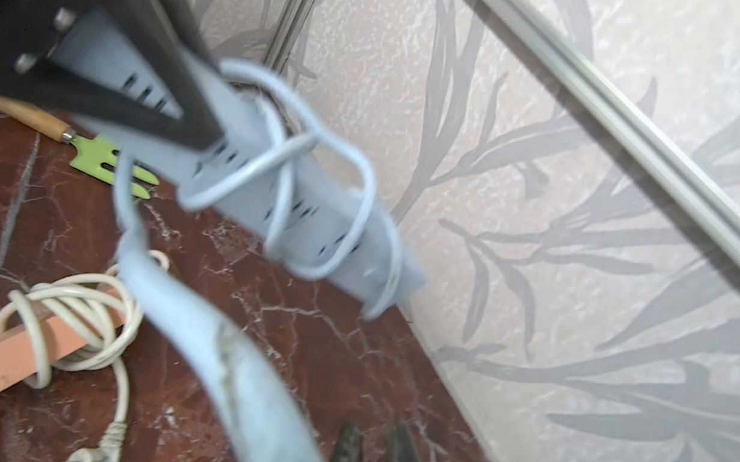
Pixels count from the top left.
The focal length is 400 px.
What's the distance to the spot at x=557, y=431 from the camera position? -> 54.0 cm
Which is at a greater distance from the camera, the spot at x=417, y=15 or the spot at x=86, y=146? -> the spot at x=417, y=15
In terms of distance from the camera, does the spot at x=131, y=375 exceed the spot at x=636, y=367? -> nope
